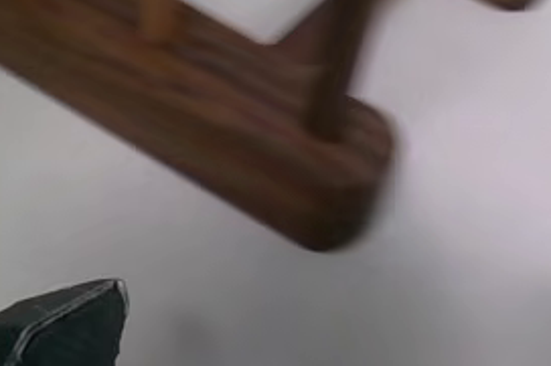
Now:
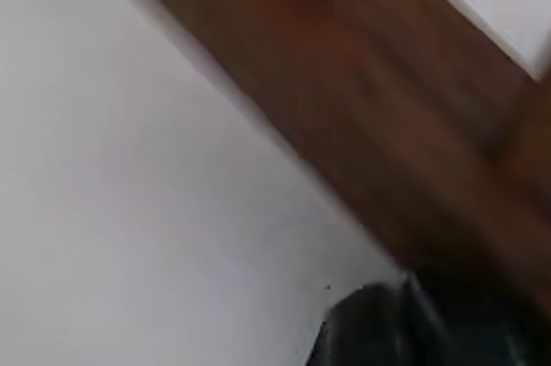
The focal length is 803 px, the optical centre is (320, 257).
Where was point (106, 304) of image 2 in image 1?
out of view
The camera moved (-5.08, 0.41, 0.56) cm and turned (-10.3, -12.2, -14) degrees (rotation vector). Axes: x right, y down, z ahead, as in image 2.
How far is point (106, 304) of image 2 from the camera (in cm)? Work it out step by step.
Same point in image 1: out of view, so can't triangulate
Depth ~ 10.9 cm
